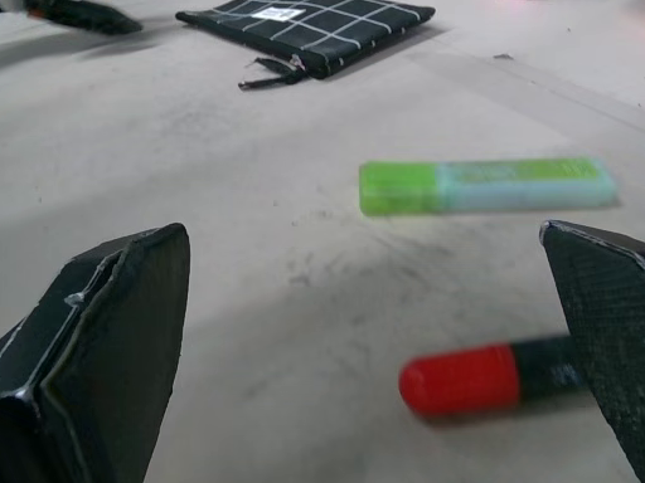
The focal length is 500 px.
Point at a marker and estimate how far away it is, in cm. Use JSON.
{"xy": [478, 379], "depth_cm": 14.1}
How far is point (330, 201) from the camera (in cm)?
23.7
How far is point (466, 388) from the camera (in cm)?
14.1
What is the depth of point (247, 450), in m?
0.142
